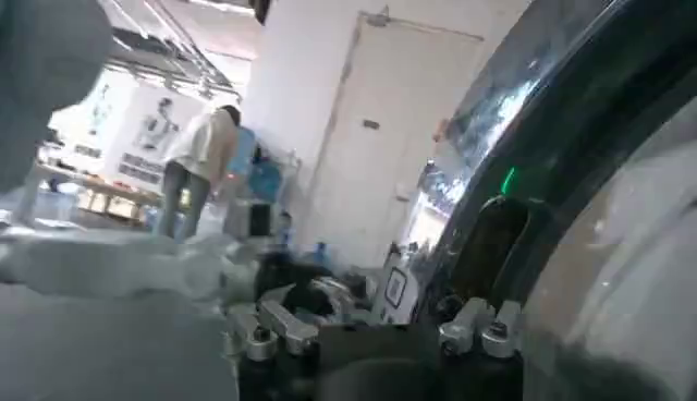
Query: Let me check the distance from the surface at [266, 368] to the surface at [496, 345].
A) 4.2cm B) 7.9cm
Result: B
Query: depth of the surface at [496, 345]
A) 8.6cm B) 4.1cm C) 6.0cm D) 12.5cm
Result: D
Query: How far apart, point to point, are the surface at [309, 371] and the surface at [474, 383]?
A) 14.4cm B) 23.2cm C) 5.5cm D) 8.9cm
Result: C
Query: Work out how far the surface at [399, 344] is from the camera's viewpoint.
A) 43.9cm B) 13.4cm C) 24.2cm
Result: B
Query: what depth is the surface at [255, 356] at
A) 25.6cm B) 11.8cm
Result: B
